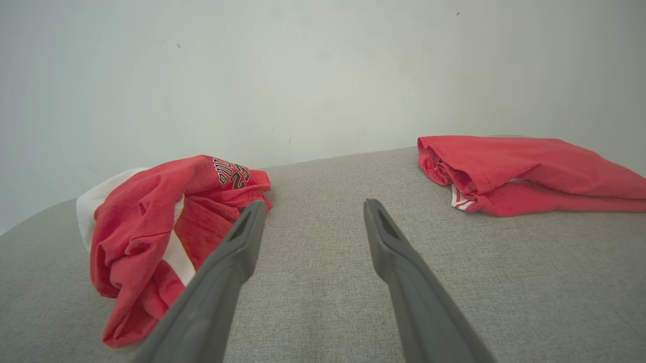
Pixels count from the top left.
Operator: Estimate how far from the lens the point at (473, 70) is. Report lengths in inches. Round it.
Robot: around 20 inches
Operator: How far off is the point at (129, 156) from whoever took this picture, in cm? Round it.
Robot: around 64 centimetres
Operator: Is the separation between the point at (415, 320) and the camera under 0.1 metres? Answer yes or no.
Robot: yes
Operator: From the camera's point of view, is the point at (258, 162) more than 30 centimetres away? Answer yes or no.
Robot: yes
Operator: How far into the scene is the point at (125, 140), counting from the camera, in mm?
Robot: around 618 millimetres
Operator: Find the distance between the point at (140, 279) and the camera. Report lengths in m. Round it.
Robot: around 0.17 metres
